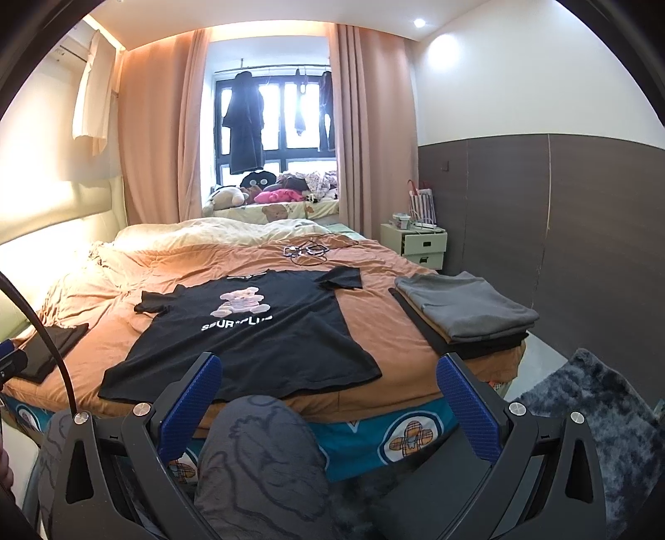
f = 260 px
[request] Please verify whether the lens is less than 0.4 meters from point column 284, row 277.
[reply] no
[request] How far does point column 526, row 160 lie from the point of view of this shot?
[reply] ~1.02 meters
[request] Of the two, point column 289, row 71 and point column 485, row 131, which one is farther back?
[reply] point column 289, row 71
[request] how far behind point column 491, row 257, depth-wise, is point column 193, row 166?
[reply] ~0.22 meters
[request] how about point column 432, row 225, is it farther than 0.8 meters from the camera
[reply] yes
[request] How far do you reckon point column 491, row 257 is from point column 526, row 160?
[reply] ~0.67 meters
